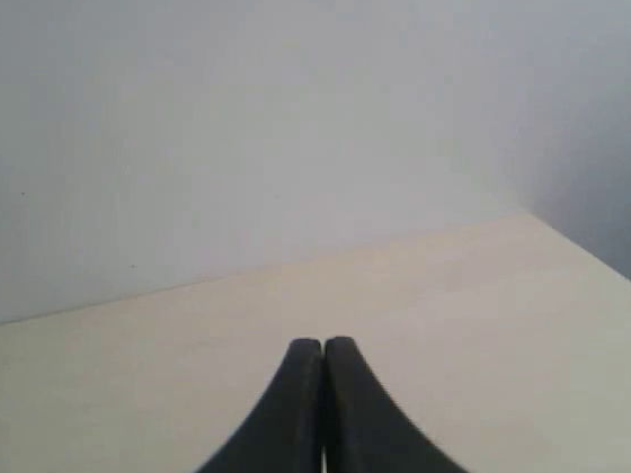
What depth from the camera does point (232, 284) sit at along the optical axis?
28.22 inches

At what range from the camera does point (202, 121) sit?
63.4 cm

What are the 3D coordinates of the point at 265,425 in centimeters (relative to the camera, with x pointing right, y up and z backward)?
(-0.7, -2.8, -8.3)

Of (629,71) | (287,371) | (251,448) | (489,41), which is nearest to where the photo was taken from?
(251,448)

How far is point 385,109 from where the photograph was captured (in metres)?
0.670

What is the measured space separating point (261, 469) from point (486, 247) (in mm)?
686

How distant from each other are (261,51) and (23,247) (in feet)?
1.198

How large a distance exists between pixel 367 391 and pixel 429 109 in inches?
24.77

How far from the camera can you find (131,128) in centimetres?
62.4

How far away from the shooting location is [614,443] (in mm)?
429

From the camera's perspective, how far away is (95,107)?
60.6cm

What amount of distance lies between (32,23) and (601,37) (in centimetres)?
64.3

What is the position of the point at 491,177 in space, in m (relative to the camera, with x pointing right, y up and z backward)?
(0.237, 0.080, -0.746)

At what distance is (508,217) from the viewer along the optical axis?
0.786m

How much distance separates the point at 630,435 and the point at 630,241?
0.496 metres

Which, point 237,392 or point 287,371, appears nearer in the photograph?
point 287,371

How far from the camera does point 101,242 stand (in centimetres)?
68.2

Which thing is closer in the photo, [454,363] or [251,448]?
[251,448]

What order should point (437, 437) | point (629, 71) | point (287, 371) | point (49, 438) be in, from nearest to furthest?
point (287, 371), point (437, 437), point (49, 438), point (629, 71)

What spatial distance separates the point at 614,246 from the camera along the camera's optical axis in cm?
84.6

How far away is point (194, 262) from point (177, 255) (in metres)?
0.024

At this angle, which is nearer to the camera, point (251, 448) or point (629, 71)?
point (251, 448)

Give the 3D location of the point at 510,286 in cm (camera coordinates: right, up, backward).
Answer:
(22.2, -5.7, -63.4)
